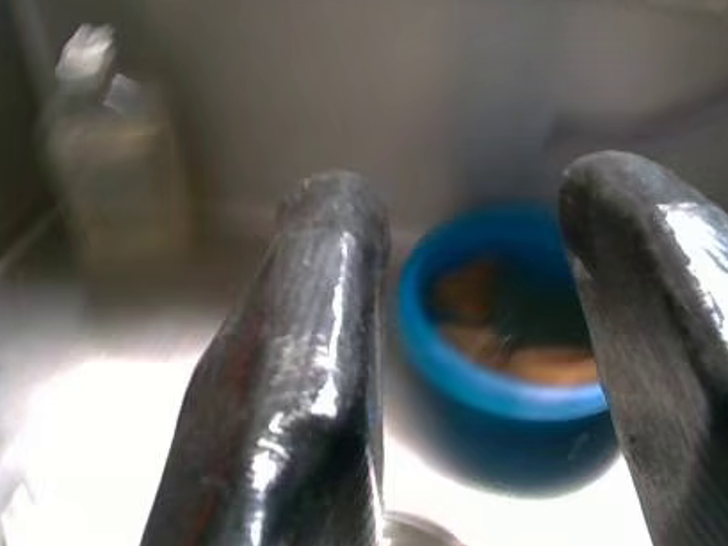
**Question:** Find the distance between the point at 95,297 and the camera. Measure in inches. Reply in plain English.
**Answer:** From the look of it, the point at 95,297 is 19.7 inches from the camera.

**Question:** What's the depth to the point at 438,248, in inches? Reply in plain English.
**Answer:** The depth of the point at 438,248 is 18.0 inches.

**Question:** For this photo, is the point at 79,486 or the point at 98,356 closer to the camera? Reply in plain English.
**Answer:** For the point at 79,486 versus the point at 98,356, closer to the camera is the point at 79,486.

**Question:** Determine whether the point at 257,356 is positioned farther from the camera than the point at 107,217.
**Answer:** no

**Question:** How far does the point at 413,333 lie from the point of view of this shot, in inches? Reply in plain English.
**Answer:** In this image, the depth of the point at 413,333 is roughly 16.7 inches.

